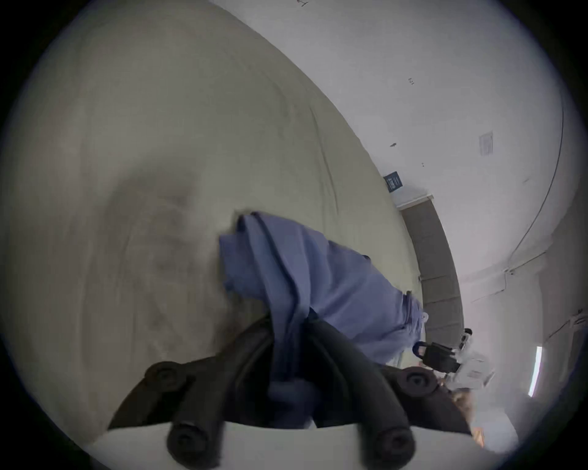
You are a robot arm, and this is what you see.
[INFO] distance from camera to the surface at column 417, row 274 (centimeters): 87.6
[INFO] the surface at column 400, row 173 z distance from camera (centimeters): 105.5
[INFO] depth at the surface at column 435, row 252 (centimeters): 92.6
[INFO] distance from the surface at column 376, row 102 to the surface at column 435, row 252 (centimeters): 100.6
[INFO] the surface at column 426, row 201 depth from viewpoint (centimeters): 111.7
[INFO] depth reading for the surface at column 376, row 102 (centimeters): 67.9
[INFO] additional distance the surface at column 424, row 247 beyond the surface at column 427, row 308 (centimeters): 18.6
